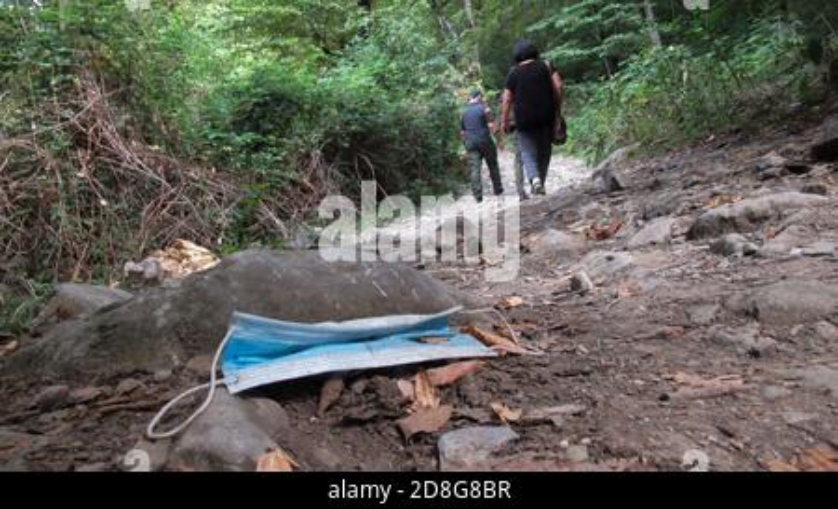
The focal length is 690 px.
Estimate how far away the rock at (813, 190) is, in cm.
388.7
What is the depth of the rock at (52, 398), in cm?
212.3
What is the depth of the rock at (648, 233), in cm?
401.2
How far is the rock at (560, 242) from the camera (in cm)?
461.3
